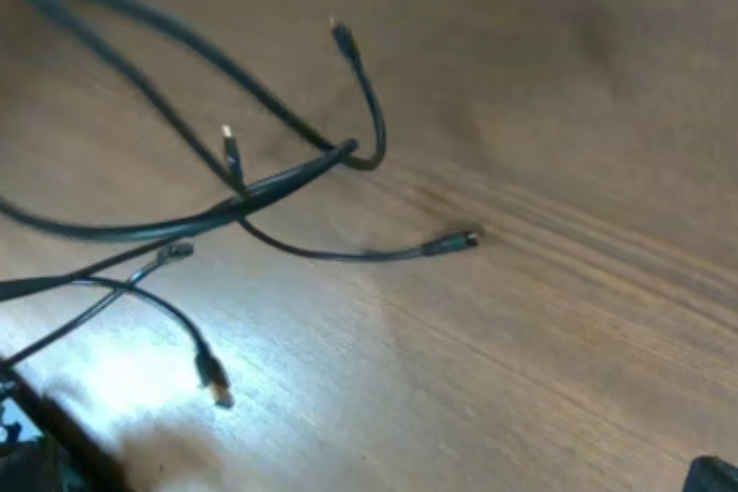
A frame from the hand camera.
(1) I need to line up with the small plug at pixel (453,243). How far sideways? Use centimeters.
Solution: Right 4.9 centimeters
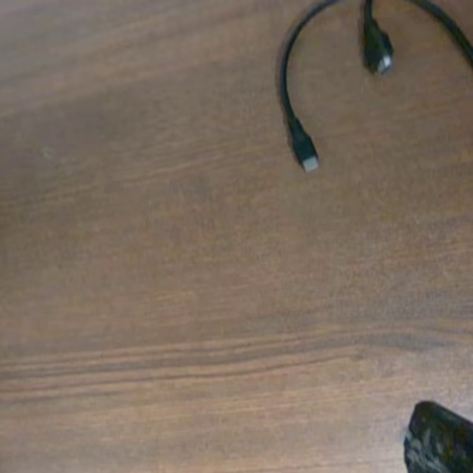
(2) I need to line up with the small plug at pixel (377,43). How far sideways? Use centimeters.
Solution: Right 15.5 centimeters
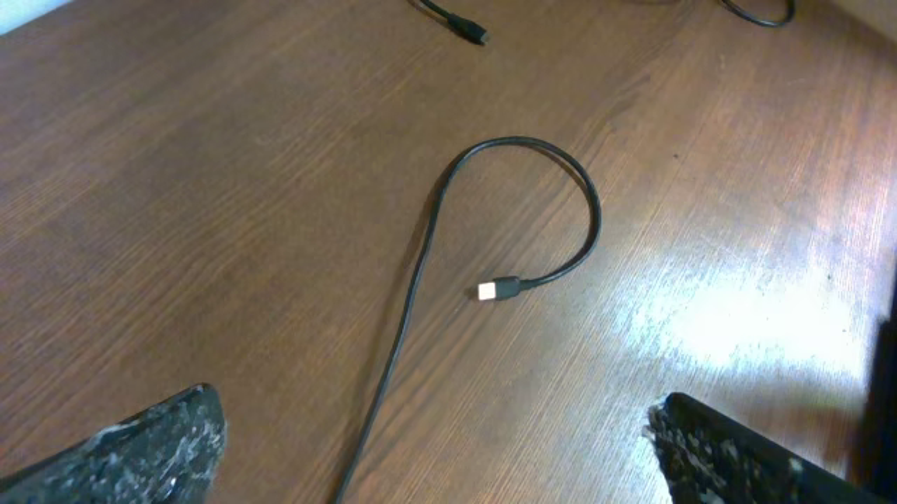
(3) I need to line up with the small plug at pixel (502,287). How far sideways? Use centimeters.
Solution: Right 4.0 centimeters
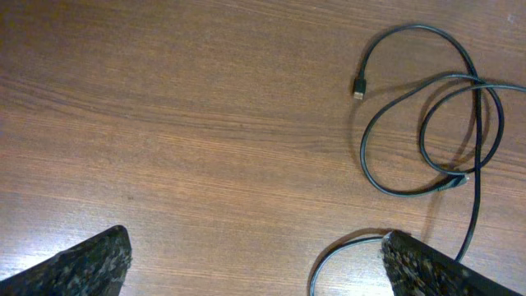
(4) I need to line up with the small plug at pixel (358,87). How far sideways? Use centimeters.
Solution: Right 12.4 centimeters
